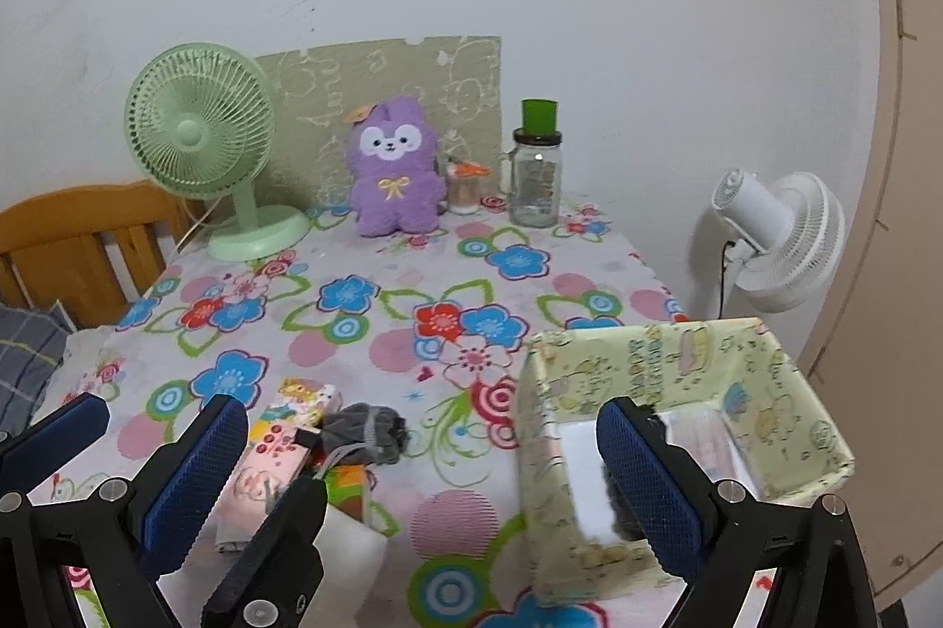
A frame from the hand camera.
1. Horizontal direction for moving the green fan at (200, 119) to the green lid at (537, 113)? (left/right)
Right
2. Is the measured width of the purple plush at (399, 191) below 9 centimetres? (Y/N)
N
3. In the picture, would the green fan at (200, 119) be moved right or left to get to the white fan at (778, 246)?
Right
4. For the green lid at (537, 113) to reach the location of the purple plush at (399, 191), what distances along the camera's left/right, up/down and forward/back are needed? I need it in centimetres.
19.5 centimetres to the left, 10.6 centimetres down, 5.4 centimetres forward
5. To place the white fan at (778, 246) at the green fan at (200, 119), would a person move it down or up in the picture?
Up
